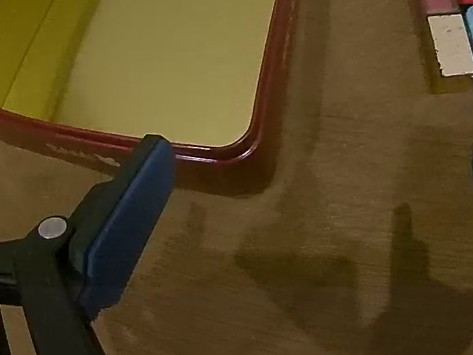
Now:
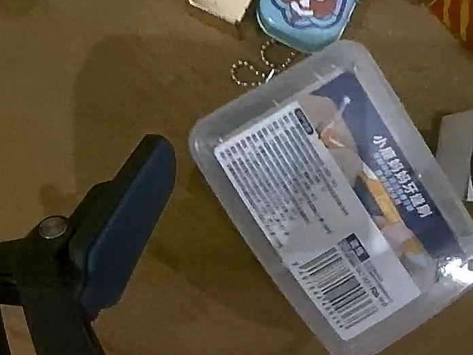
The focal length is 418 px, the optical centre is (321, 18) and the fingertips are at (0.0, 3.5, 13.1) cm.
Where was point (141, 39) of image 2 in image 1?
[409, 125]
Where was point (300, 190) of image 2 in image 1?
out of view
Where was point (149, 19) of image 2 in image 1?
[406, 110]
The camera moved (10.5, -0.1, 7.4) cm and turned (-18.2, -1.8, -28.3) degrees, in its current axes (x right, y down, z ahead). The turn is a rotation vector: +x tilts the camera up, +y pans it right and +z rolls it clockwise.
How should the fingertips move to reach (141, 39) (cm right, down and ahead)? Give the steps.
In image 1: (409, 125)
Lens distortion: large, but it mostly cancels out here
Corrected for the turn = (409, 125) rotated by (18.2, 1.8, 28.3) degrees = (391, 26)
Disparity in x = 391 - 141 = 250 px
Pixels from centre = 391 - 321 = 70 px
Depth = (focal length * move right - pixels from centre * move ahead) / disparity = (418 * 10.5 - 70 * 7.4) / 250 = (4389 - 518) / 250 = 3871 / 250 = 15.5 cm
Right of the camera: about -7.2 cm
Down from the camera: about 0.8 cm
From the fingertips = (right, down, depth) - fingertips = (-7.2, 0.8, 15.5) - (0.0, 3.5, 13.1) = (-7.2, -2.7, 2.4) cm
If I closed now, would that point be between the fingertips? no
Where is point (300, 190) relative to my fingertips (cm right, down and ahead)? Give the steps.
In image 1: out of view, so can't triangulate
Depth by eye: about 12.5 cm
Right of the camera: about -0.7 cm
Down from the camera: about 5.5 cm
From the fingertips = (right, down, depth) - fingertips = (-0.7, 5.5, 12.5) - (0.0, 3.5, 13.1) = (-0.7, 2.0, -0.6) cm
If I closed now, would that point be between the fingertips? maybe
